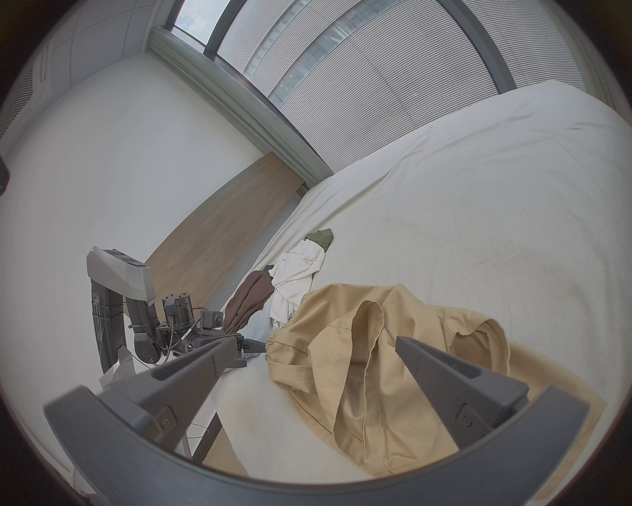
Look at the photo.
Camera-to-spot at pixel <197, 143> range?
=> Approx. 94.8 cm.
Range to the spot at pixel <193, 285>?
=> Approx. 78.3 cm.
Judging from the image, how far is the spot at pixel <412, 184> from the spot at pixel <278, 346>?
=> Approx. 49.4 cm.
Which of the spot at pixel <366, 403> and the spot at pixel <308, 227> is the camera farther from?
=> The spot at pixel <308, 227>.
